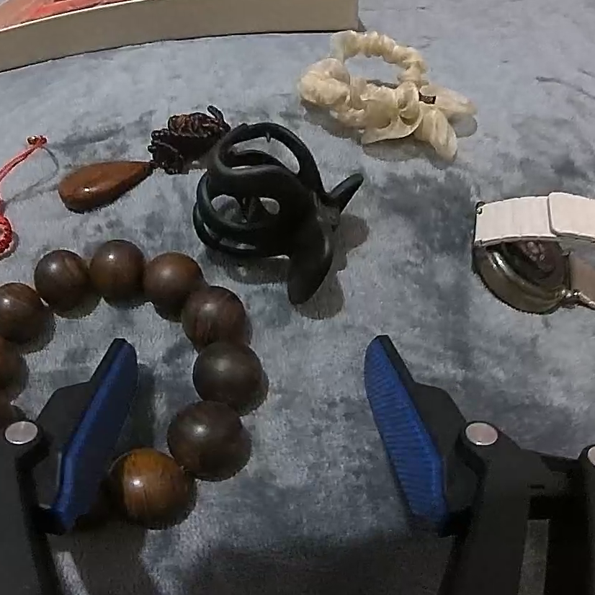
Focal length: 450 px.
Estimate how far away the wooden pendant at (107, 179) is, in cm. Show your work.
True size ≈ 4.1 cm
Edges: (61, 197), (153, 163)
Size in pixels = √((153 - 61)² + (197 - 163)²) = 98 px
Depth = focal length · true size / size in pixels = 450 · 4.1 / 98 = 18.8 cm
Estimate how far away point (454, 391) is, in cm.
11.2
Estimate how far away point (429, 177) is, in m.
0.174
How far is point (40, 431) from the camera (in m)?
0.069
